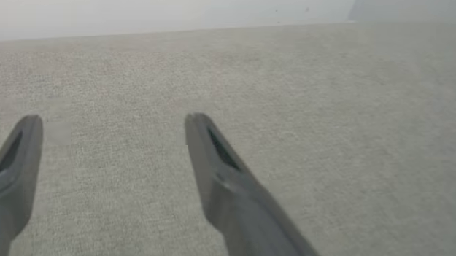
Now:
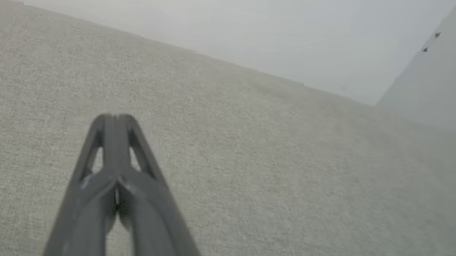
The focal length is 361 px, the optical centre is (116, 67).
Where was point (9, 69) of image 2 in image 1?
out of view
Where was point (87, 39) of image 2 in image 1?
out of view
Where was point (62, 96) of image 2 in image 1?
out of view
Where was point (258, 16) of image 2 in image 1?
out of view
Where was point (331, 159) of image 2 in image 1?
[342, 132]
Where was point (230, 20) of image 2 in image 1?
out of view
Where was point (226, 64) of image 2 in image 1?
[174, 39]
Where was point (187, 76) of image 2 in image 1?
[126, 81]
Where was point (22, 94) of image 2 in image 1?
out of view
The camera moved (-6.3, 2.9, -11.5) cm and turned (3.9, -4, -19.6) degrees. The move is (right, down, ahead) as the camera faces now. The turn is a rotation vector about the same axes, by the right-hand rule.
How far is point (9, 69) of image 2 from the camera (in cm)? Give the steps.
Same point in image 1: out of view, so can't triangulate
Depth: about 34.5 cm
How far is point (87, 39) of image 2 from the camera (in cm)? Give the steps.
Same point in image 1: out of view, so can't triangulate
Depth: about 45.6 cm
